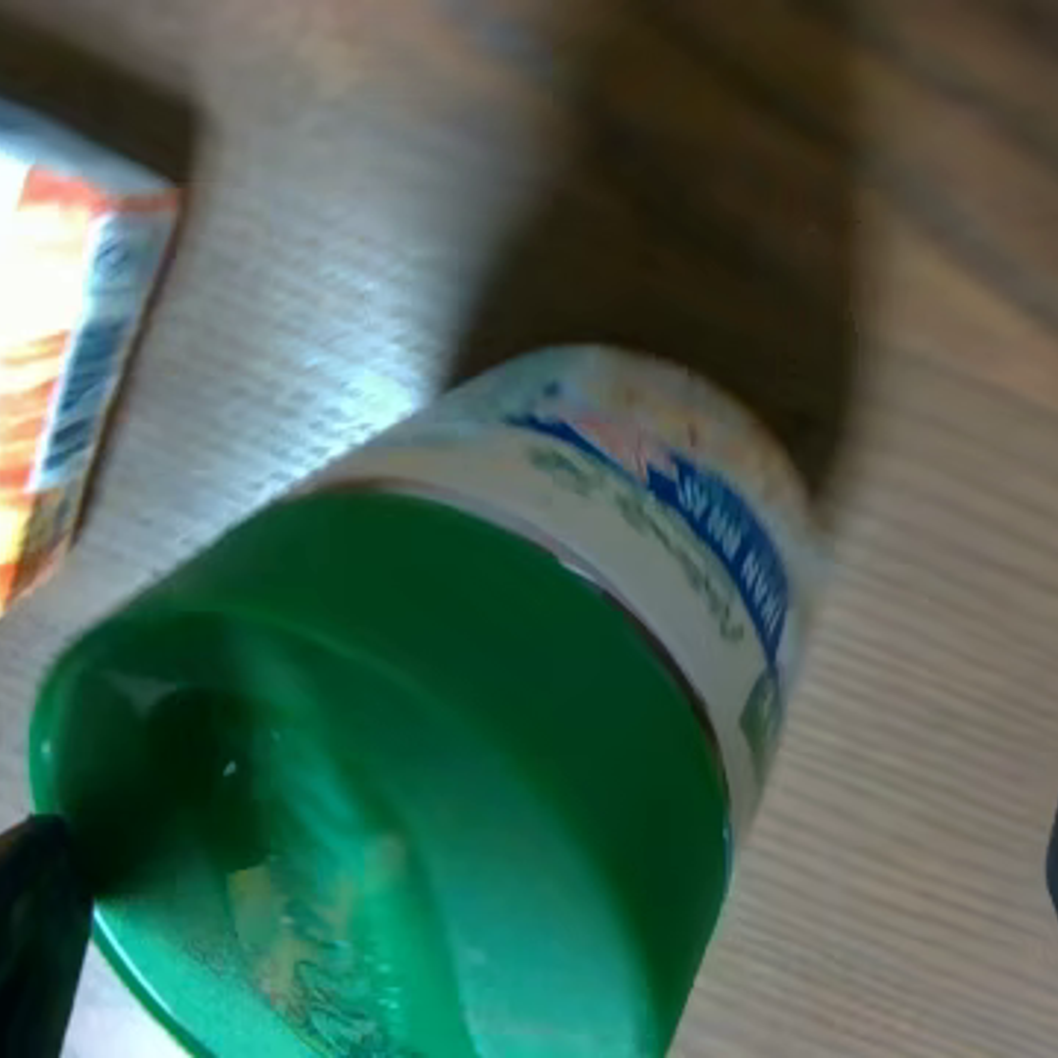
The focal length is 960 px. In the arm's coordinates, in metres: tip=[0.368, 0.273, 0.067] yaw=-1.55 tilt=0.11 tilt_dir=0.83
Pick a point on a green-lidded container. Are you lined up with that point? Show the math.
Green-lidded container: pixel (407, 739)
Spot straight below the gripper: (541, 874)
Error right in the image ≈ -0.010 m
Error up in the image ≈ 0.022 m
Image right, in the arm's axes = (cos(yaw), sin(yaw)) = (cos(-1.55), sin(-1.55)) = (0.021, -1.000)
Image up, in the arm's axes = (-sin(yaw), cos(yaw)) = (1.000, 0.021)
Move = error right × image right + error up × image up = -0.010 × (0.021, -1.000) + 0.022 × (1.000, 0.021) = (0.022, 0.010) m
Target = tip + move = (0.368, 0.273) + (0.022, 0.010) = (0.390, 0.283) m
Length of the move = √(0.022² + 0.010²) = 0.024 m
Lined up (within 0.02 m)? 0.024 ≥ 0.02, so no
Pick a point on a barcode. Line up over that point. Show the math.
Barcode: pixel (98, 339)
Spot straight below the gripper: (541, 874)
Error right in the image ≈ -0.071 m
Error up in the image ≈ 0.042 m
Image right, in the arm's axes = (cos(yaw), sin(yaw)) = (cos(-1.55), sin(-1.55)) = (0.021, -1.000)
Image up, in the arm's axes = (-sin(yaw), cos(yaw)) = (1.000, 0.021)
Move = error right × image right + error up × image up = -0.071 × (0.021, -1.000) + 0.042 × (1.000, 0.021) = (0.041, 0.072) m
Target = tip + move = (0.368, 0.273) + (0.041, 0.072) = (0.409, 0.345) m
Length of the move = √(0.041² + 0.072²) = 0.083 m
Lined up already (within 0.02 m)? 0.083 ≥ 0.02, so no
